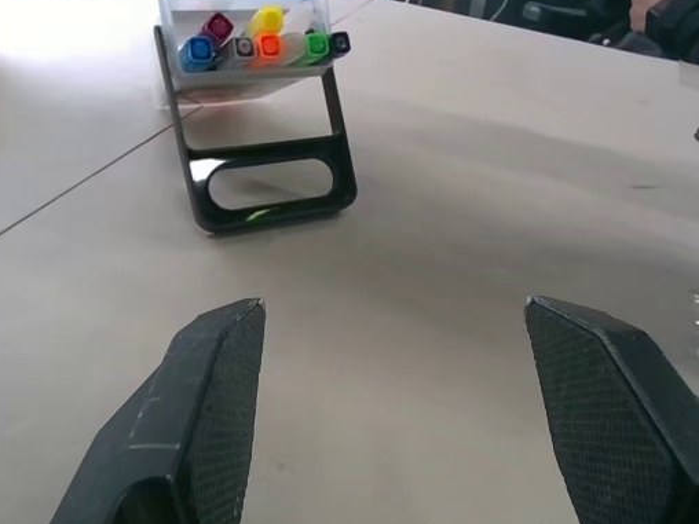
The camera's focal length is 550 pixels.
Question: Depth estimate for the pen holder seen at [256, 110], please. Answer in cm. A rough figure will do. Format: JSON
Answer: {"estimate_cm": 34}

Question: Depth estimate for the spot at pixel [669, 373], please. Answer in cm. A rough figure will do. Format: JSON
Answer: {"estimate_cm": 7}

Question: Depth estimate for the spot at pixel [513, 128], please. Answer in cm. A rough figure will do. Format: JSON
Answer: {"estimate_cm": 37}

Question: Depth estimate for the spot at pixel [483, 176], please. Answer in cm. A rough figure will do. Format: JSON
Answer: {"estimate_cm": 31}

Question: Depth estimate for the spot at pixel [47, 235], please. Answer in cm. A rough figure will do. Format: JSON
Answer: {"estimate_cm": 24}

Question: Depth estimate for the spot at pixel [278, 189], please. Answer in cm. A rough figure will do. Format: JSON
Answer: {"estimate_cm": 28}

